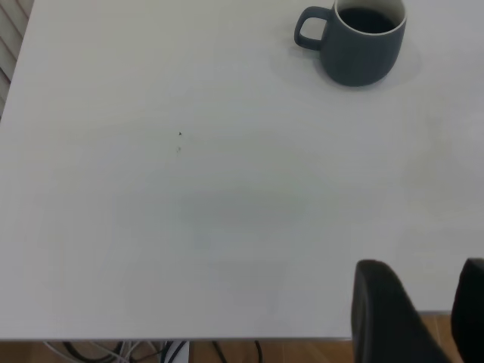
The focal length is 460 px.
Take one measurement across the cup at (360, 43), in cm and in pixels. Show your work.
Real size ≈ 13.4 cm
Endpoints: (296, 43), (401, 43)
Size in pixels = 401 - 296 = 105 px
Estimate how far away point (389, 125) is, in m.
0.559
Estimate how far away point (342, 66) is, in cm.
56.2
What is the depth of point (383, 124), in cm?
56.0
